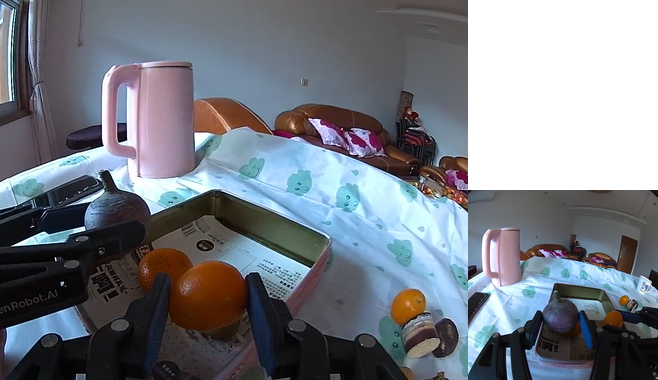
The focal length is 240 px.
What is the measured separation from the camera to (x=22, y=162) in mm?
1434

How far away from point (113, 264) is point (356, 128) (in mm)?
3305

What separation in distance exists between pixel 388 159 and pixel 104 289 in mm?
3307

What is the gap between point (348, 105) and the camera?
3.100 meters

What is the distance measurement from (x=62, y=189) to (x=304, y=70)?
9.930 ft

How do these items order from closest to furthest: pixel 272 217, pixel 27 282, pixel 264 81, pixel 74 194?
1. pixel 27 282
2. pixel 272 217
3. pixel 74 194
4. pixel 264 81

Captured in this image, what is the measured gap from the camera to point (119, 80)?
0.334 meters

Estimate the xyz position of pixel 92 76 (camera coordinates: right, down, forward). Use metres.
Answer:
(-1.296, -1.130, 1.821)

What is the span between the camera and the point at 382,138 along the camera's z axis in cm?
306.7

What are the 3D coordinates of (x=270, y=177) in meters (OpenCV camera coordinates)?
(0.069, -0.023, 0.444)

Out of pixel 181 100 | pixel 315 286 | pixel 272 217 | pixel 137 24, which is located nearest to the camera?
pixel 315 286

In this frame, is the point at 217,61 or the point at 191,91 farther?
the point at 217,61

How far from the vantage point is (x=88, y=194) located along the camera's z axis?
34.5cm

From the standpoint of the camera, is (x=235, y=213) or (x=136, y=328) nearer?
(x=136, y=328)

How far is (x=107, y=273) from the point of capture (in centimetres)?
18.8

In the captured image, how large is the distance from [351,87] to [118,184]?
3.614 metres

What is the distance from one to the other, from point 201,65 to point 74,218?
2464 mm

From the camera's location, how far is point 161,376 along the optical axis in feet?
0.388

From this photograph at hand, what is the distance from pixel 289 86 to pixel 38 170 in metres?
2.847

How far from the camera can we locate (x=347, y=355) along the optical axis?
6.1 cm

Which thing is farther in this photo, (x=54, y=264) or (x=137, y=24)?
(x=137, y=24)

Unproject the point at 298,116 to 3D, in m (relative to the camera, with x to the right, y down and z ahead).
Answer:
(0.735, -0.834, 2.567)

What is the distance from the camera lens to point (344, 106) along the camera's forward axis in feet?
10.110
